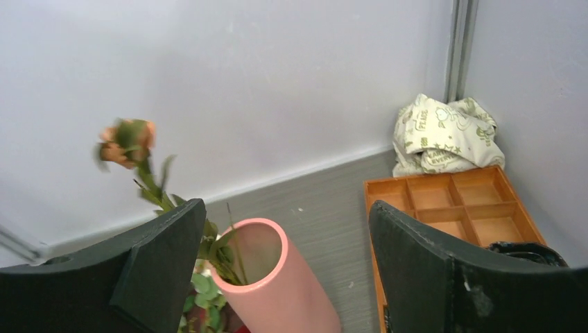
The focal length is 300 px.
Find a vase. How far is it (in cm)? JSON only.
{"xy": [282, 304], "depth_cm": 31.1}
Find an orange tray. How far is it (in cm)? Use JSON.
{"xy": [466, 202], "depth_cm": 57.9}
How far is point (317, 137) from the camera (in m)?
0.724
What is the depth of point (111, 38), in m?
0.529
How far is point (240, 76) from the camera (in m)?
0.604
